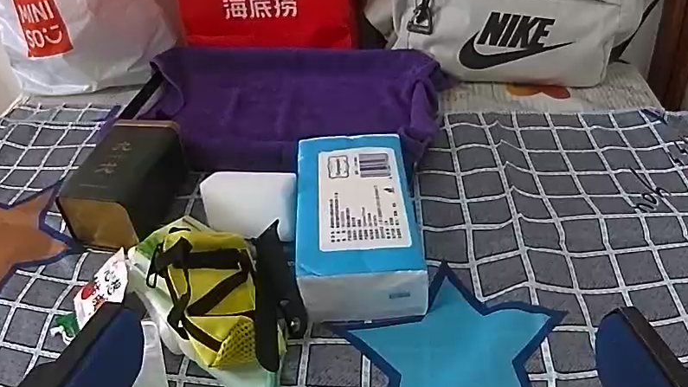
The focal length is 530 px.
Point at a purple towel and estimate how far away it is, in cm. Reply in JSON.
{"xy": [241, 106], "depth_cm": 60.8}
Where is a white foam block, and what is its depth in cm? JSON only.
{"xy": [246, 204], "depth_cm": 41.8}
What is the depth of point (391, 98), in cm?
62.2
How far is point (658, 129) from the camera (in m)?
0.563
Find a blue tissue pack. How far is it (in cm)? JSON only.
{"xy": [361, 259], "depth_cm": 35.4}
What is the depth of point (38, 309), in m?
0.368
